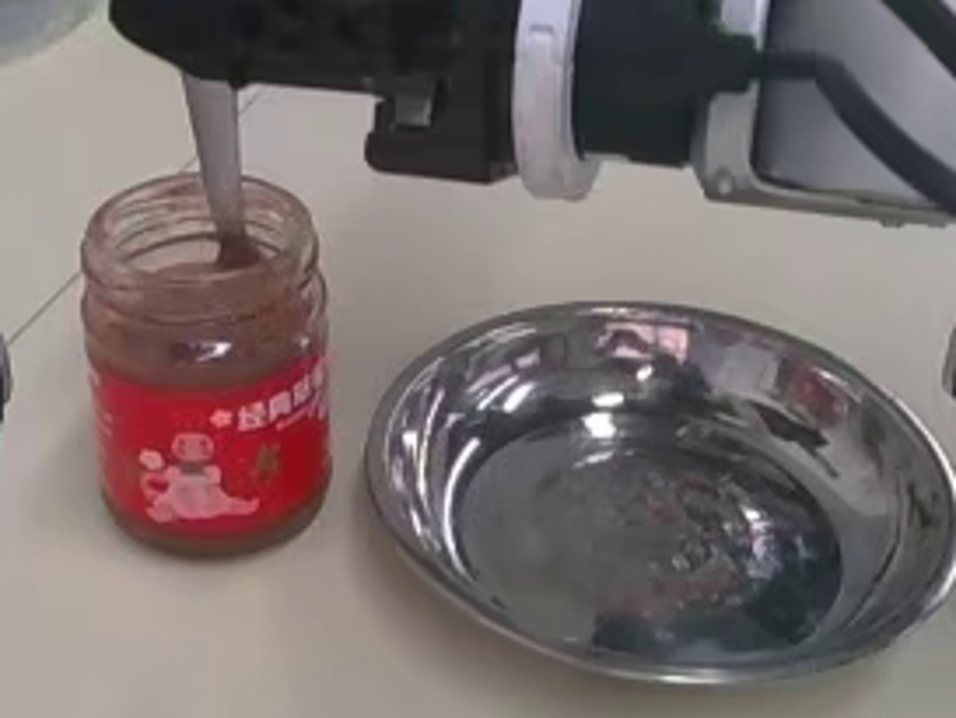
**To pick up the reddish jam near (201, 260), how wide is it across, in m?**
Something like 0.053m.

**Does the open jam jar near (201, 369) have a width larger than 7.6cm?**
No.

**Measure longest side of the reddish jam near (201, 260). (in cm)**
close to 9.0cm

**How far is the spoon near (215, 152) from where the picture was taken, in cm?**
Roughly 30.7cm from the viewpoint.

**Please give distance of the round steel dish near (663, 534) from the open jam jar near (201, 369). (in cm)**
12.3cm

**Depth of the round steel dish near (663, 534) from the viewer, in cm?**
The depth is 34.4cm.

